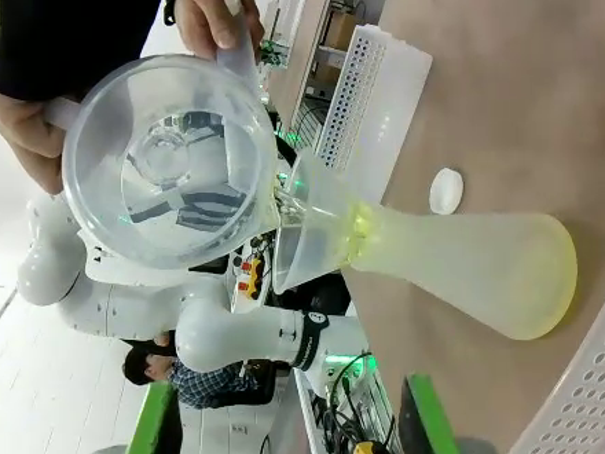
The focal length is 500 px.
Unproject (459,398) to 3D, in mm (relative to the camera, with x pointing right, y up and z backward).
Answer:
(157, -166, -452)

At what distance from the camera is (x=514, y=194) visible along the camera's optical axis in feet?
1.46

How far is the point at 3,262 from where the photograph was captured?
138.13 inches

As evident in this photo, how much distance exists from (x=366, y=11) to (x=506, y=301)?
427.2cm

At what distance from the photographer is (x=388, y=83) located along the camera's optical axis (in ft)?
2.24

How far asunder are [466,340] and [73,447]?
8.203 ft

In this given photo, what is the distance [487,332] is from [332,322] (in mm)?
582

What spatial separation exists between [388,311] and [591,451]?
40.5 cm

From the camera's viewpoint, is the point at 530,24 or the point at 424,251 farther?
the point at 530,24

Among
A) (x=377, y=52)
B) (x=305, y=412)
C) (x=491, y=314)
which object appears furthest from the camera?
(x=305, y=412)

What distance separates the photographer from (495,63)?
20.32 inches

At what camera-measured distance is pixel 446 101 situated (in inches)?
24.52

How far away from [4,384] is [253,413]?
5.118 ft

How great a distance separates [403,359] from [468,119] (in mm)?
299

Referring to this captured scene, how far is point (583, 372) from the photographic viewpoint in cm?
23.6

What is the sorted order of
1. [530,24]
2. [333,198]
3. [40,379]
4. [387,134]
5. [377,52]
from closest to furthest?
1. [333,198]
2. [530,24]
3. [387,134]
4. [377,52]
5. [40,379]

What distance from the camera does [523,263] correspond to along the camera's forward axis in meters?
0.33

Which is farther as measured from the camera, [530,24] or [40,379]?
[40,379]

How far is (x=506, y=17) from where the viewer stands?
1.650 feet

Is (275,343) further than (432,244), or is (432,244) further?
(275,343)

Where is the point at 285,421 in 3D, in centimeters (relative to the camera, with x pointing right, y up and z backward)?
(-4.3, -52.1, -126.2)

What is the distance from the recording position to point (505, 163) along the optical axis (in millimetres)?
471

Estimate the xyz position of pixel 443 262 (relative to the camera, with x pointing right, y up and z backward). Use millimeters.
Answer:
(96, -23, -328)
